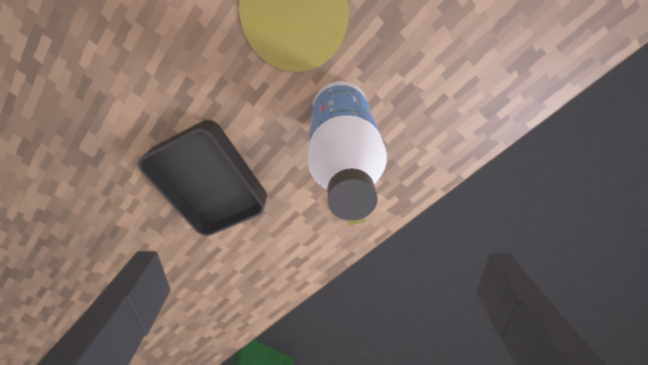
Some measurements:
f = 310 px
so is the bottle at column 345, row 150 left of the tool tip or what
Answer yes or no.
No
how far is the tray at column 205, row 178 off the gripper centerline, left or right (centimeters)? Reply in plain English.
14.1 cm to the left to line up with the tray at column 205, row 178.
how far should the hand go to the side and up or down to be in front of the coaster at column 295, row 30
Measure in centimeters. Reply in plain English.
Adjust 2.7 cm to the left and 4.5 cm up.
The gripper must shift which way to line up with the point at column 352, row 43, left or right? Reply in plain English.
My answer: right.
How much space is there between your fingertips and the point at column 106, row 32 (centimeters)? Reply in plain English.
Distance is 32.5 cm.
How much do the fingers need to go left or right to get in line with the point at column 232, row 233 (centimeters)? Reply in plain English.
From here, 12.3 cm to the left.
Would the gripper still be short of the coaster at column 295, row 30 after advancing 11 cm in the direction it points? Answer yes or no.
Yes
